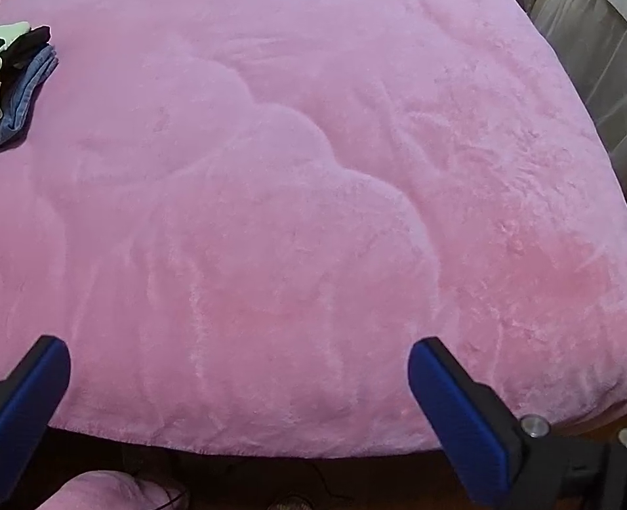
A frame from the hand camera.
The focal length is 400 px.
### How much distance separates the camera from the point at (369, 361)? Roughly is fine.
38 centimeters

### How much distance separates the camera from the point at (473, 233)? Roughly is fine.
44 centimeters

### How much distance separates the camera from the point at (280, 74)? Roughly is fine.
55 centimeters

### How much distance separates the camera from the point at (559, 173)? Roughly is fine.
47 centimeters

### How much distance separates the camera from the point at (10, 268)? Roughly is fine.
41 centimeters

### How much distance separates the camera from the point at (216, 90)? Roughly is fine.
54 centimeters

